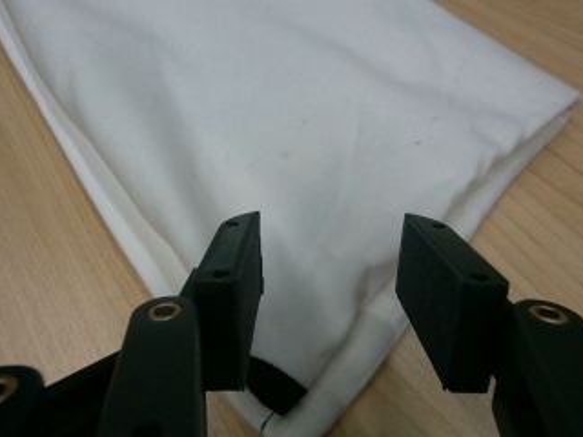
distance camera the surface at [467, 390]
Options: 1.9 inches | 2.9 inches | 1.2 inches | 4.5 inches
2.9 inches
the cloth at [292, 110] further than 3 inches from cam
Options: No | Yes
Yes
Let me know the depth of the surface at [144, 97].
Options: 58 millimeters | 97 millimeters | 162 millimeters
162 millimeters
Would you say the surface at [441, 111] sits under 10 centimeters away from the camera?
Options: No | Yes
No
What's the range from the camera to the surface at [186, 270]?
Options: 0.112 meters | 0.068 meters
0.112 meters
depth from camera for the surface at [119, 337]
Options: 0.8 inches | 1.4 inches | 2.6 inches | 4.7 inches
4.7 inches
